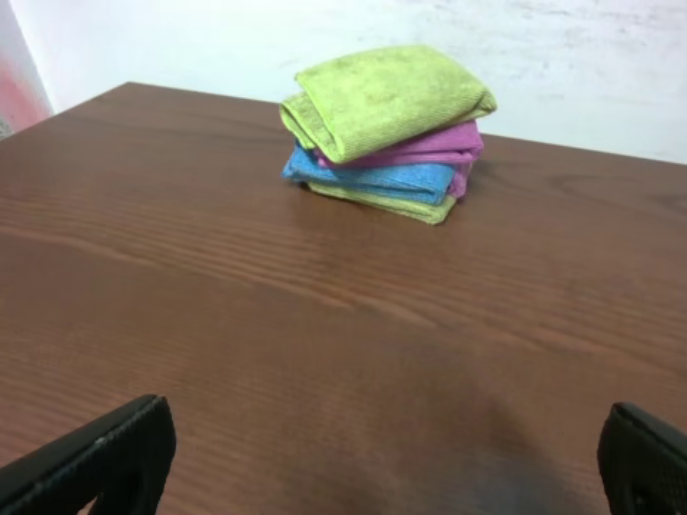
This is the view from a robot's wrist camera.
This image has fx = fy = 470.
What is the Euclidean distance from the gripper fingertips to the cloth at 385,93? ~34.6 cm
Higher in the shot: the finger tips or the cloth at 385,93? the cloth at 385,93
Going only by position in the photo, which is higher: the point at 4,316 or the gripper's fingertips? the point at 4,316
